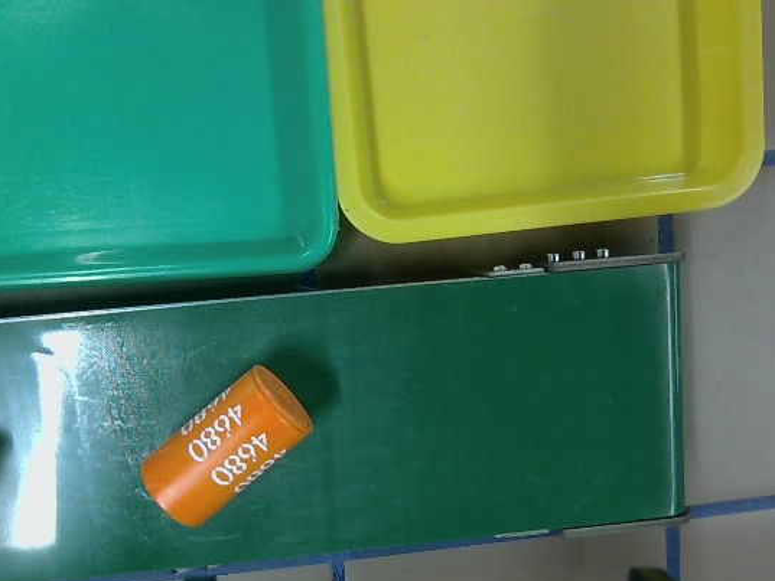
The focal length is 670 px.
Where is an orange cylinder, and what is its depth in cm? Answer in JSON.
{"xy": [256, 421], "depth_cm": 34.0}
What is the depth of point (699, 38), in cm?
41.6
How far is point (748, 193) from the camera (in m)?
0.439
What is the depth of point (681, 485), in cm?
39.4
